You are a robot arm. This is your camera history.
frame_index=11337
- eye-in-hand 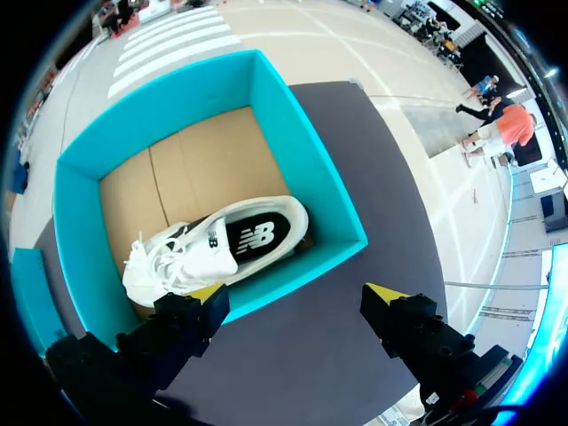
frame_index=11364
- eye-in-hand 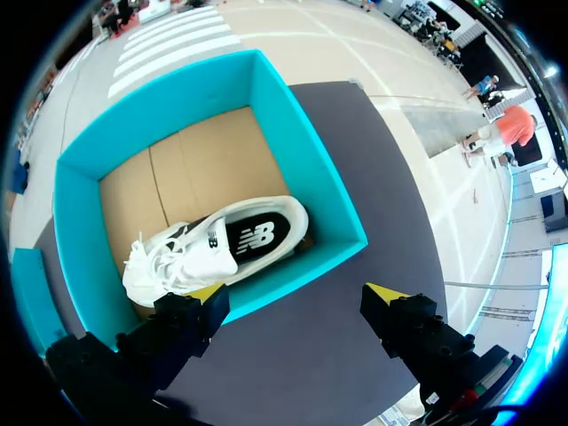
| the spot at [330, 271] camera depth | 12.3 inches |
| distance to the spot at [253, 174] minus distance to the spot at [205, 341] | 9.0 inches |
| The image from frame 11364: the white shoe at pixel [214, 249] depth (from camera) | 6.6 inches |
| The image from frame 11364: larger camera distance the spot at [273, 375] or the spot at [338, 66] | the spot at [338, 66] |
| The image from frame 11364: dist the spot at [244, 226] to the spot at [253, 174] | 3.9 inches |
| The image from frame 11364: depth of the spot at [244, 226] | 9.4 inches |
